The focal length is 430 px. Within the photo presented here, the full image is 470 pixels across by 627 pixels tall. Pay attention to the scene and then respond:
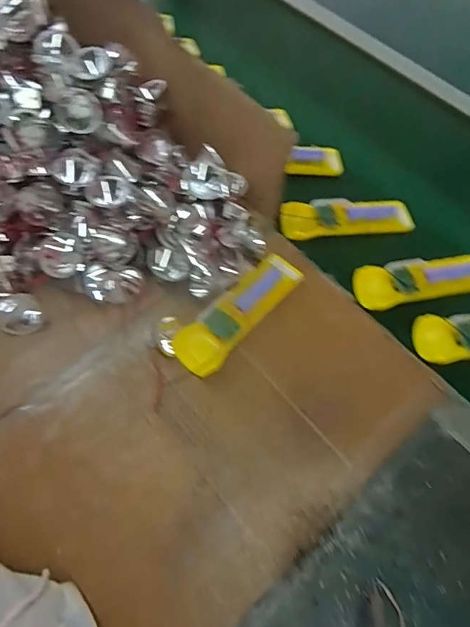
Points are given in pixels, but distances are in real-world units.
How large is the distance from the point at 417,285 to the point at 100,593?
1.385 ft

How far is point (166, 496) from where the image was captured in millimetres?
377

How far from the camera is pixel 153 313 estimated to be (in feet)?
1.48

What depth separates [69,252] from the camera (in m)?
0.42

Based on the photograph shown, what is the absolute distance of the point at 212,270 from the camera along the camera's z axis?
0.47m

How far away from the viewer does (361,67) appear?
69.7 cm

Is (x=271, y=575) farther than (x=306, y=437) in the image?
No

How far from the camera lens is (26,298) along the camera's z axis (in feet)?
1.39

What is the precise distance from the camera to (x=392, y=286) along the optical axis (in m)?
0.48

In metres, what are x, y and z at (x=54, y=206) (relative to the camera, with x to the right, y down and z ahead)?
(-0.181, -0.107, 0.435)

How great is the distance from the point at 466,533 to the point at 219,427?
23.8cm

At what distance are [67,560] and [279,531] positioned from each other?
0.17 m

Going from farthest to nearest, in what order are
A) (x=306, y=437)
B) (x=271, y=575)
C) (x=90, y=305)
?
(x=90, y=305)
(x=306, y=437)
(x=271, y=575)

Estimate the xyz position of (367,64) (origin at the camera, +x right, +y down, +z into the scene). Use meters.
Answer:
(0.214, -0.401, 0.694)

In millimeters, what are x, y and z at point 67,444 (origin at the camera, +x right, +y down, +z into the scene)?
(-150, 118, 388)

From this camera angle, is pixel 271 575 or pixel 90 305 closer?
pixel 271 575

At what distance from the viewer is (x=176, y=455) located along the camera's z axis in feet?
1.29

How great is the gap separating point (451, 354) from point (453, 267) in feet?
0.35

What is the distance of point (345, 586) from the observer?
0.36m

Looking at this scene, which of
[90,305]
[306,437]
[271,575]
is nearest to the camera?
[271,575]

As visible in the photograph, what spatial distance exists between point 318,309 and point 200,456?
0.646 ft

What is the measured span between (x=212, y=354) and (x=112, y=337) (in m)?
0.10
